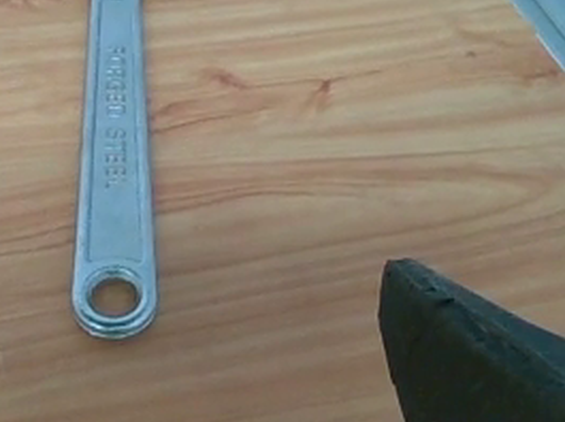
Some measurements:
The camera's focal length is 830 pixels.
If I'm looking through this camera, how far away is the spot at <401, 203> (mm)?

303 millimetres.

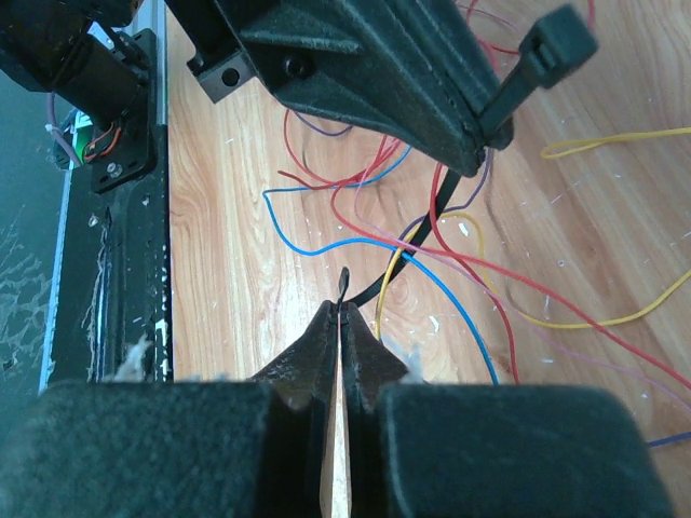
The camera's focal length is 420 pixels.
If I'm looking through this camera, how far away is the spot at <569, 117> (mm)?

242 millimetres.

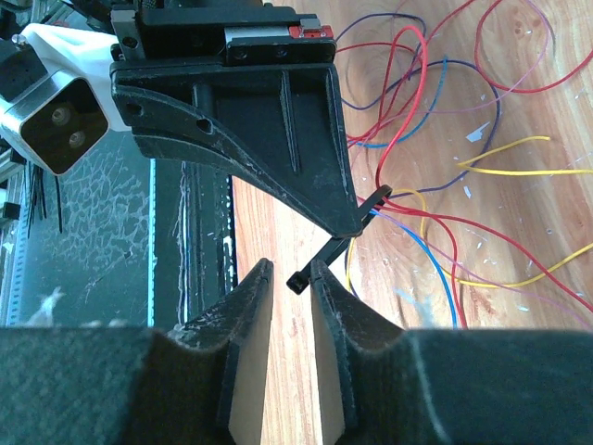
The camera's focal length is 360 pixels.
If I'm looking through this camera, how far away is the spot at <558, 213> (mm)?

220 millimetres.

